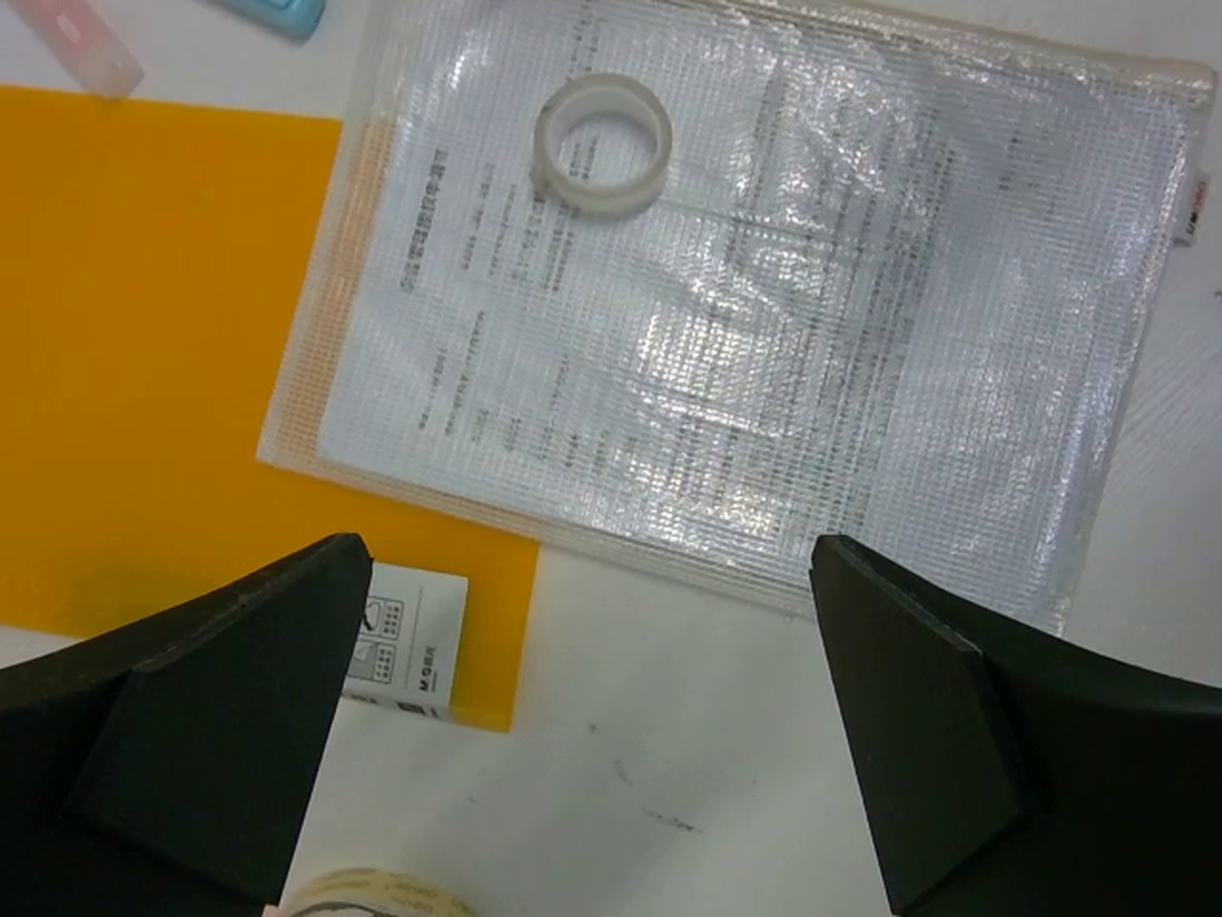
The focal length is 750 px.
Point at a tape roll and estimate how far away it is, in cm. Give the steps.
Position in the image: (600, 94)
Opposite edges: (595, 214), (610, 76)
Span in the image = sqrt((610 - 595)^2 + (214 - 76)^2) = 139 px
True span: about 5.3 cm
Distance = focal length * true span / span in the image = 750 * 5.3 / 139 = 28.6 cm
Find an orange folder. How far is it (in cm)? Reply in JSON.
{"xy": [159, 220], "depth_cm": 32.0}
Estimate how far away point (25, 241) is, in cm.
32.7
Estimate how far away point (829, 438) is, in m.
0.29
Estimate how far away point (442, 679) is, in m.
0.30
